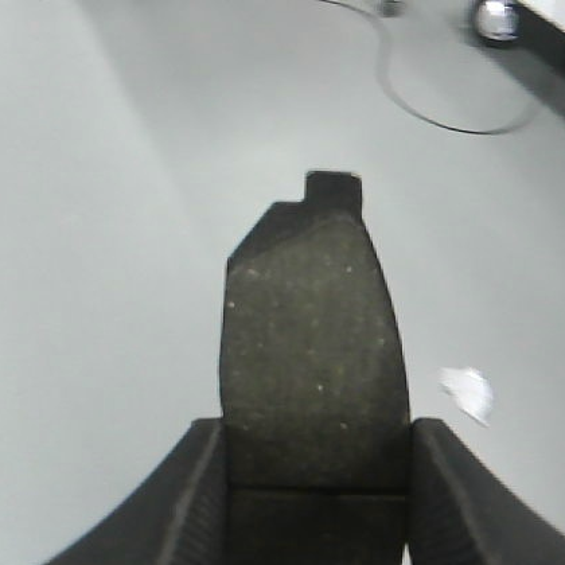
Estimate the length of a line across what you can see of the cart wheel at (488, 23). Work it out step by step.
Real span ≈ 15.9 cm
Endpoints: (470, 23), (517, 23)
Span in pixels = 517 − 470 = 47 px
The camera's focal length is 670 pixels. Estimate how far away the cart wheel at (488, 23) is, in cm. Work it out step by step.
Distance from the camera = focal length × real span / span in pixels = 670 × 15.9 / 47 = 226.7 cm
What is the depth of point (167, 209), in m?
1.664
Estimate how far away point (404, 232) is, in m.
1.642
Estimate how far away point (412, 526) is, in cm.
11.3
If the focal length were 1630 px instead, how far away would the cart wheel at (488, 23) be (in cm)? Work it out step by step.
Distance from the camera = focal length × real span / span in pixels = 1630 × 15.9 / 47 = 551.4 cm
